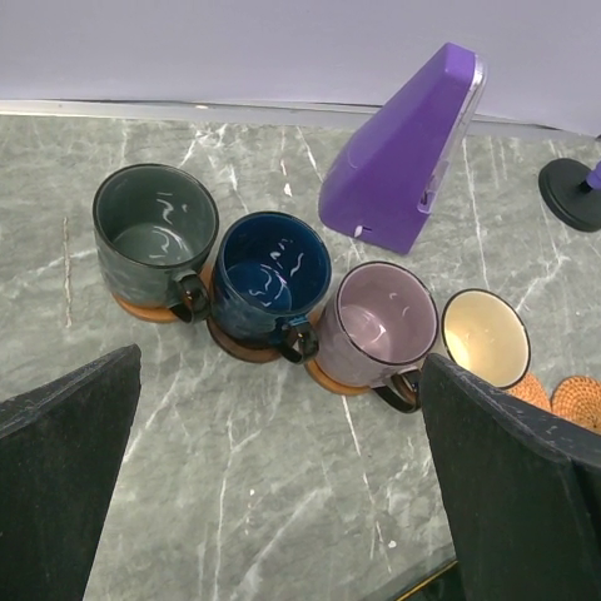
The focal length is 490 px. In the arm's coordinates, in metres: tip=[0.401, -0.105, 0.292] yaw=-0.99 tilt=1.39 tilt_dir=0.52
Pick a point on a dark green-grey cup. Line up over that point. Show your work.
Dark green-grey cup: pixel (157, 219)
Going straight down, the gripper lands at: (182, 484)
Error right in the picture ≈ -0.052 m
Error up in the picture ≈ 0.205 m
Picture right, in the arm's axes = (cos(yaw), sin(yaw)) = (cos(-0.99), sin(-0.99)) = (0.549, -0.836)
Picture up, in the arm's axes = (-sin(yaw), cos(yaw)) = (0.836, 0.549)
Move = error right · picture right + error up · picture up = -0.052 · (0.549, -0.836) + 0.205 · (0.836, 0.549) = (0.143, 0.156) m
Goal = tip + move = (0.401, -0.105) + (0.143, 0.156) = (0.544, 0.051) m
Length of the move = √(0.143² + 0.156²) = 0.212 m
Lined up to begin with (within 0.02 m)? 0.212 ≥ 0.02, so no
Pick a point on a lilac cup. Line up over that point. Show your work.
Lilac cup: pixel (377, 326)
Going straight down, the gripper lands at: (182, 484)
Error right in the picture ≈ 0.157 m
Error up in the picture ≈ 0.143 m
Picture right, in the arm's axes = (cos(yaw), sin(yaw)) = (cos(-0.99), sin(-0.99)) = (0.549, -0.836)
Picture up, in the arm's axes = (-sin(yaw), cos(yaw)) = (0.836, 0.549)
Move = error right · picture right + error up · picture up = 0.157 · (0.549, -0.836) + 0.143 · (0.836, 0.549) = (0.206, -0.053) m
Goal = tip + move = (0.401, -0.105) + (0.206, -0.053) = (0.607, -0.158) m
Length of the move = √(0.206² + (-0.053)²) = 0.213 m
Lined up to begin with (within 0.02 m)? 0.213 ≥ 0.02, so no
